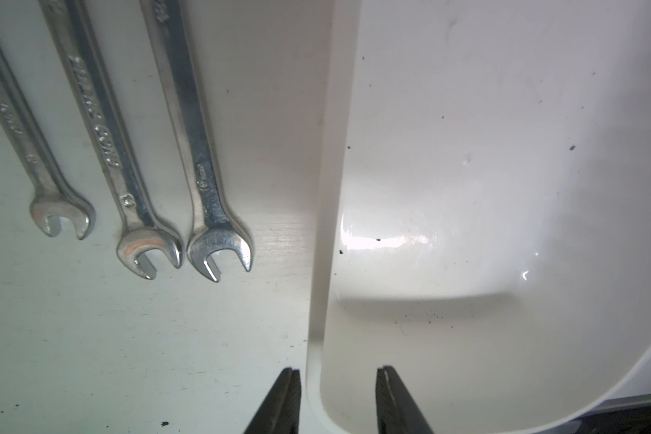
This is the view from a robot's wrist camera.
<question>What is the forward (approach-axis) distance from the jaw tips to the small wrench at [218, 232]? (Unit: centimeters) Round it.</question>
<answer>6cm</answer>
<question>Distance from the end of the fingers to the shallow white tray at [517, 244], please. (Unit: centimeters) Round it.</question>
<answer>14cm</answer>
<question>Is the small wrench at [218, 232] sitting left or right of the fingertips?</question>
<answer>Left</answer>
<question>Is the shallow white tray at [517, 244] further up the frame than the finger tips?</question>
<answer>Yes</answer>
